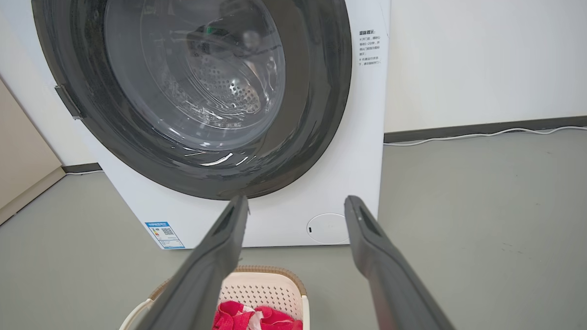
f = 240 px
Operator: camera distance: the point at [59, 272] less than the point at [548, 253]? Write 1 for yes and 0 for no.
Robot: 0
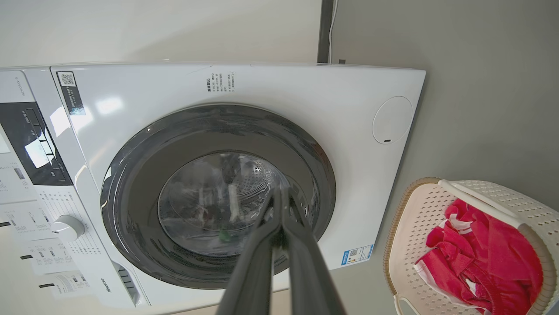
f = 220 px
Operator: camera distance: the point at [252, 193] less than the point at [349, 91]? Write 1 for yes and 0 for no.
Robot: 0
